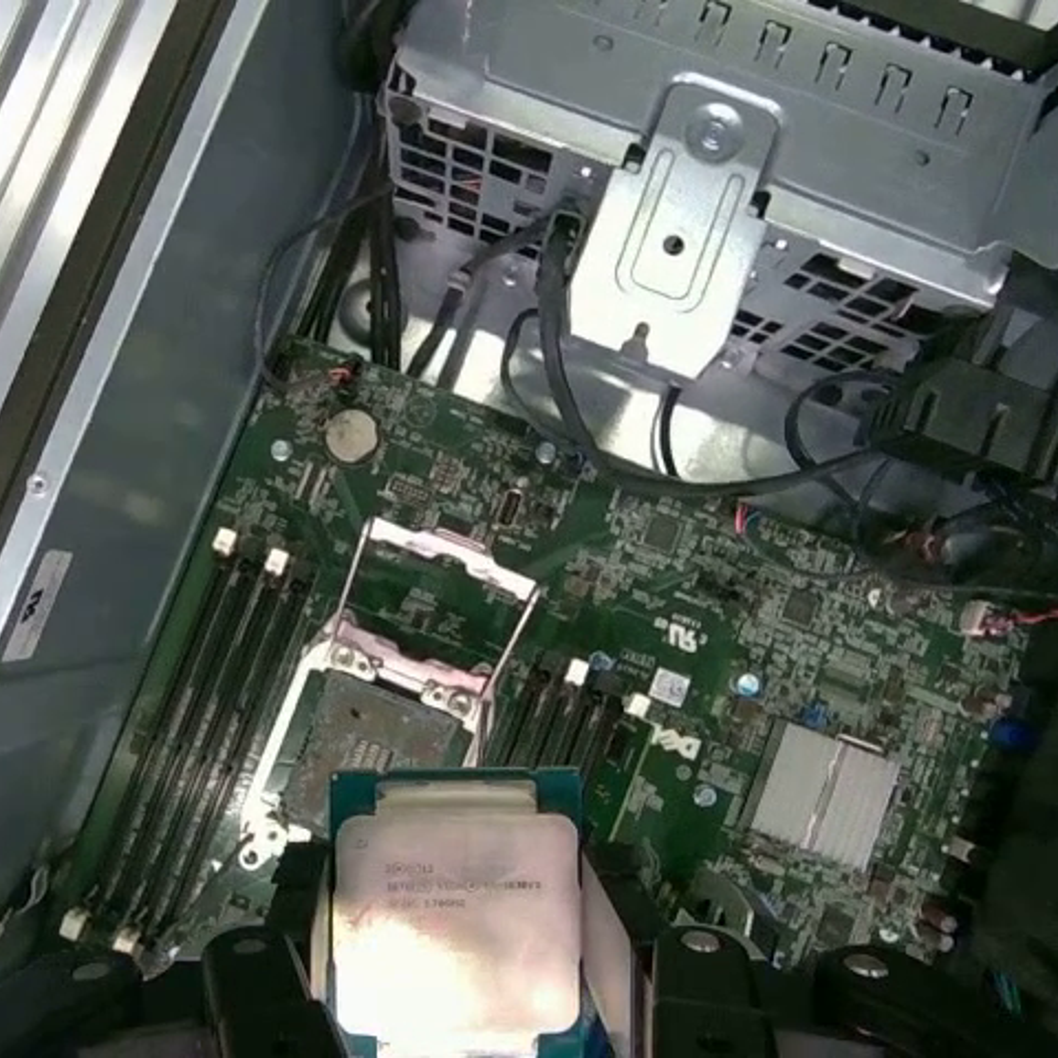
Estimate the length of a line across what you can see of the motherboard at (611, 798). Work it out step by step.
Physical size: about 30.7 cm
Endpoints: (163, 629), (951, 927)
Size in the image = sqrt((951 - 163)^2 + (927 - 629)^2) = 842 px
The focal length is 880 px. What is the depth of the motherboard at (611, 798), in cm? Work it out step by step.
Depth = focal length * physical size / size in the image = 880 * 30.7 / 842 = 32.1 cm
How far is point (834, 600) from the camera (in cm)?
32.7
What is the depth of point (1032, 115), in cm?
25.4
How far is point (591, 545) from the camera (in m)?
0.331
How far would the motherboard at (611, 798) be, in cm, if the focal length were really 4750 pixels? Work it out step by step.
Depth = focal length * physical size / size in the image = 4750 * 30.7 / 842 = 173.2 cm
